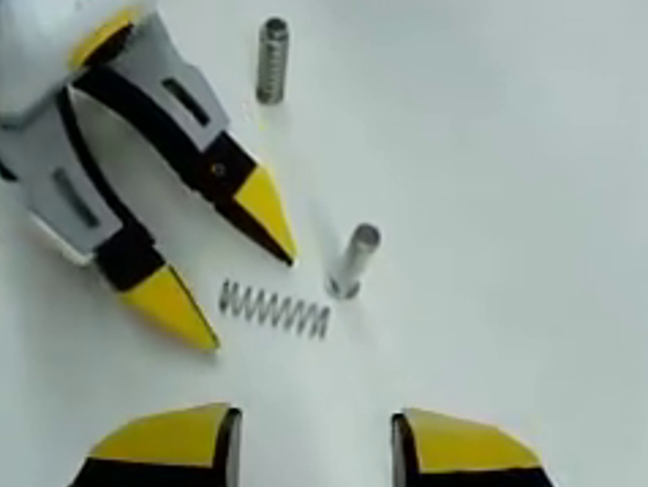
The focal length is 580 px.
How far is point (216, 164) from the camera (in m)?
0.248
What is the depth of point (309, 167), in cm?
31.3
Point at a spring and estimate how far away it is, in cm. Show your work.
Pixel: (300, 316)
Opposite edges: (222, 296), (327, 324)
Size in pixels = √((327 - 222)² + (324 - 296)²) = 109 px
Actual size ≈ 5.2 cm
Distance = focal length × actual size / size in pixels = 580 × 5.2 / 109 = 27.7 cm
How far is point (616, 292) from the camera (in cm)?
29.2
